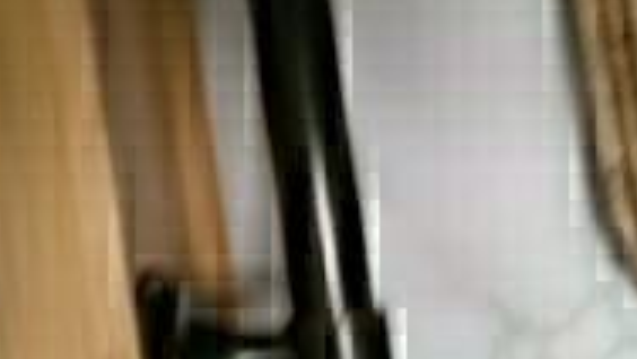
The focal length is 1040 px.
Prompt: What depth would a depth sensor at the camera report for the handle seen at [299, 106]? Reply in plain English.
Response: The handle seen at [299, 106] appears at a camera distance of 258 mm.

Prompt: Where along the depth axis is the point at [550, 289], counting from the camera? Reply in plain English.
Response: The point at [550, 289] sits 341 mm from the camera.

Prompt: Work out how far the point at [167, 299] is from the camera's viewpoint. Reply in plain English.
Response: The photo places the point at [167, 299] at a depth of 257 mm.

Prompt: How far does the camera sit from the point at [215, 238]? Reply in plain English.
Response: The camera is separated from the point at [215, 238] by 339 mm.

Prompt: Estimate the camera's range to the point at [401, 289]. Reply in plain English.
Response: The camera depth at the point at [401, 289] is 347 mm.

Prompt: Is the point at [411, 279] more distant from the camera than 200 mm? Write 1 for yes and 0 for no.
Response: 1

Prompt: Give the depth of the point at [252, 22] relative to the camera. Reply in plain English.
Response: From the lens, the point at [252, 22] is about 262 mm away.

